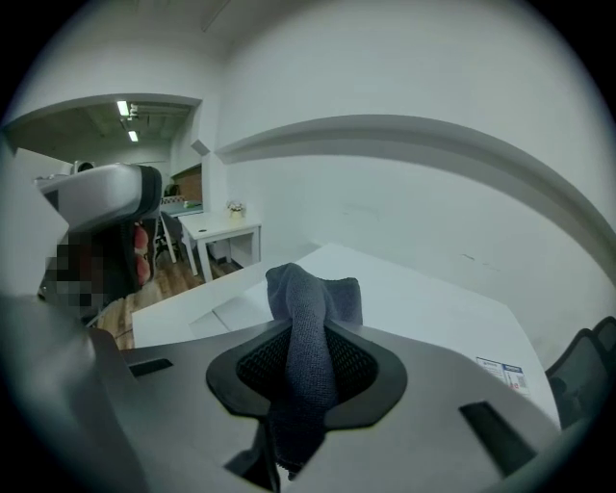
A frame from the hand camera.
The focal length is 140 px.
### From the camera's point of view, which is nearer: the spot at (196, 294) or the spot at (190, 155)?
the spot at (196, 294)

### From the camera's point of view, which is nearer: the spot at (198, 137) or the spot at (249, 279)?
the spot at (249, 279)

### From the camera's point of view, which is nearer: the spot at (377, 122) or the spot at (210, 369)?
the spot at (210, 369)

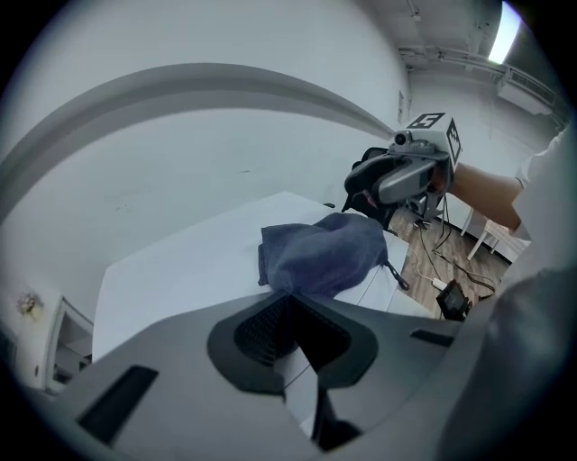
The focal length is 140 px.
### From the camera's point of view, which is nearer: the spot at (331, 112) or the spot at (262, 112)?
the spot at (262, 112)

### From the camera's point of view, which is nearer: the spot at (222, 171) or the spot at (343, 174)?
the spot at (222, 171)

### From the camera's point of view, which is nearer: the spot at (285, 147) or the spot at (212, 160)?
the spot at (212, 160)

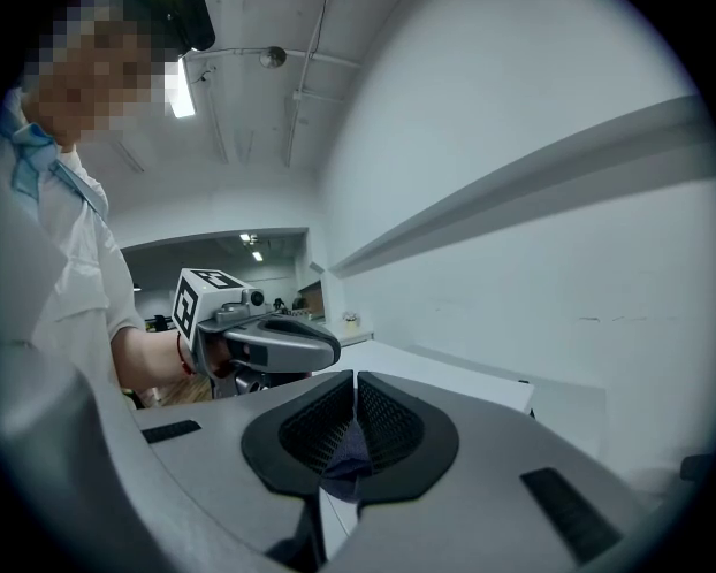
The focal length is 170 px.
### From the camera's point of view, which is nearer: the spot at (283, 363) or the spot at (364, 348)?
the spot at (283, 363)

### From the camera's point of view, which is nearer: the spot at (492, 243) or the spot at (417, 336)?
the spot at (492, 243)

### From the camera's point of view, which is nearer: the spot at (252, 184) or the spot at (395, 220)?
the spot at (395, 220)

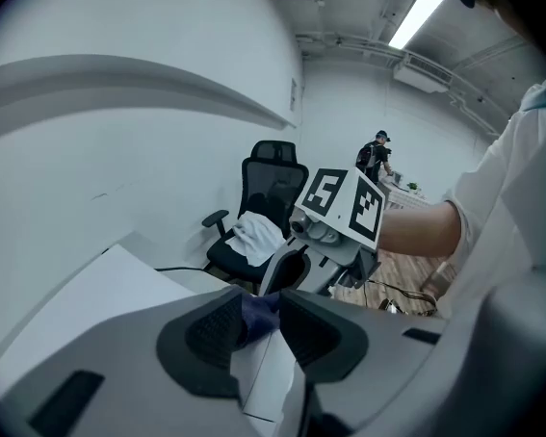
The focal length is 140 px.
### From the camera's point of view, which is nearer: the spot at (173, 232) or the spot at (280, 126)?
the spot at (173, 232)

### From the camera's point of view, which is nearer: the spot at (224, 142) or the spot at (168, 299)?
the spot at (168, 299)

### From the camera's point of view, which is nearer: the spot at (263, 147) or the spot at (198, 110)?
the spot at (198, 110)

